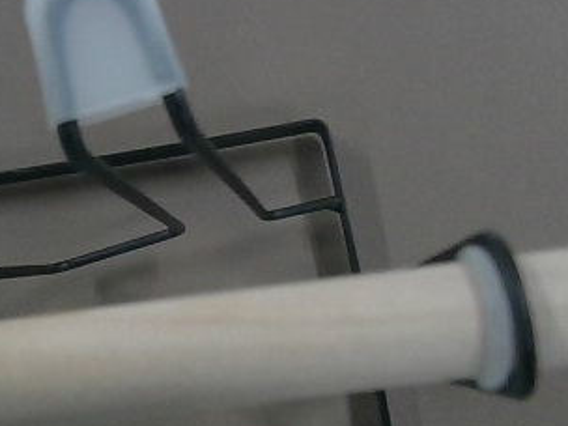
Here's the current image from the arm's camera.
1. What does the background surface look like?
A plain grey-brown surface
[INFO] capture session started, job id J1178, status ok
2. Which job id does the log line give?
The log line gives the job id J1178.
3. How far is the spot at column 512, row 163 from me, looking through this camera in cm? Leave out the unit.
28.8
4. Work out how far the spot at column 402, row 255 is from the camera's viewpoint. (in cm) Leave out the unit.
28.2
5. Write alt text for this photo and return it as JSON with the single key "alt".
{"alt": "A pale wooden rod passing through a dark loop, in front of a bent black wire frame on a plain background"}
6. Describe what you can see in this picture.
A pale wooden rod runs across the lower part of the view, with a dark loop lined in a whitish material around it near the right. Behind it is a black wire frame with bent sections, and a pale blue-white piece covers part of the wire at the upper left. The background is plain and grey-brown, and the image is slightly blurry.
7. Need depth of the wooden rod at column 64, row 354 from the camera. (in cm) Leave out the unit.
9.9
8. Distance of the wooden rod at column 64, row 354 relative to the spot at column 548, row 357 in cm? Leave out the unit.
5.5
